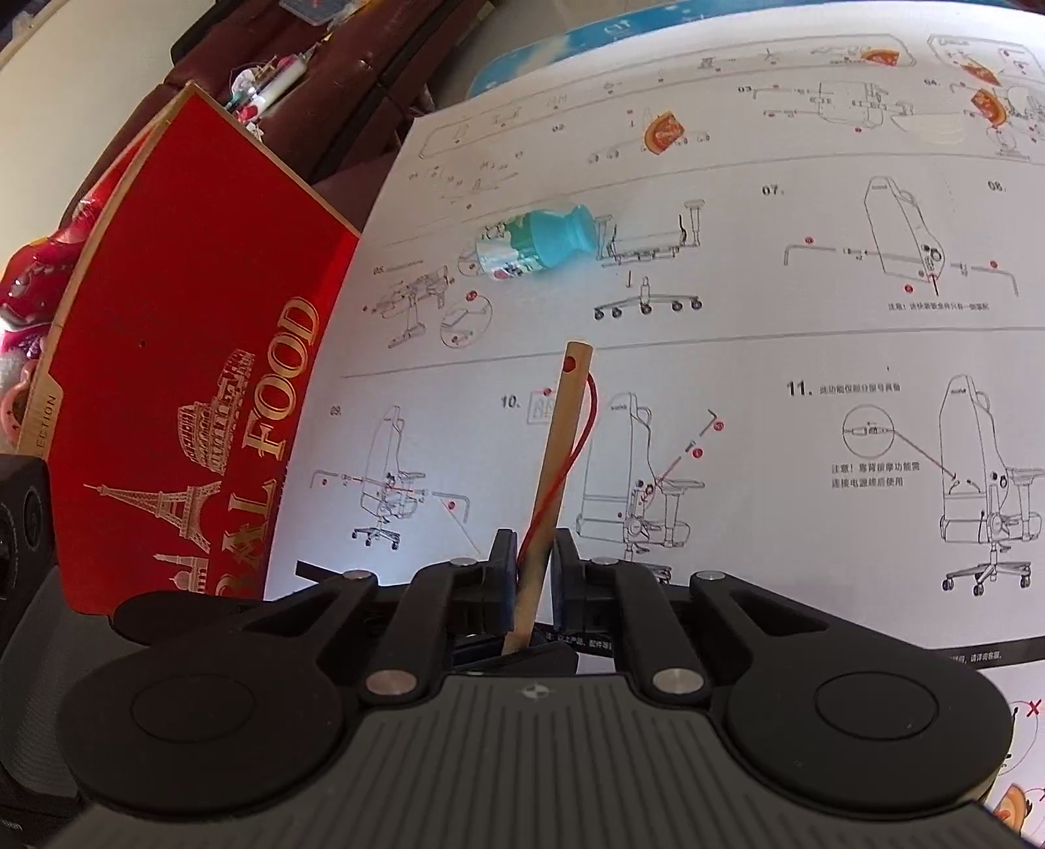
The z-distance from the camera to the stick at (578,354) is 14cm.
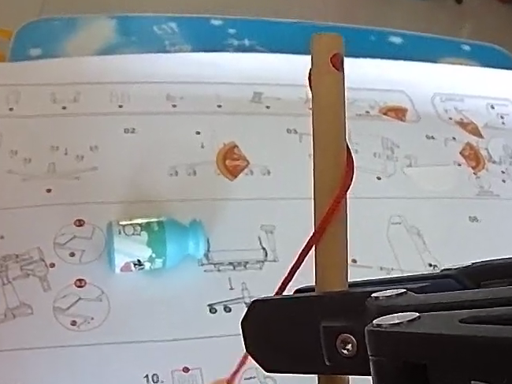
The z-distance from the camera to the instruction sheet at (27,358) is 31cm.
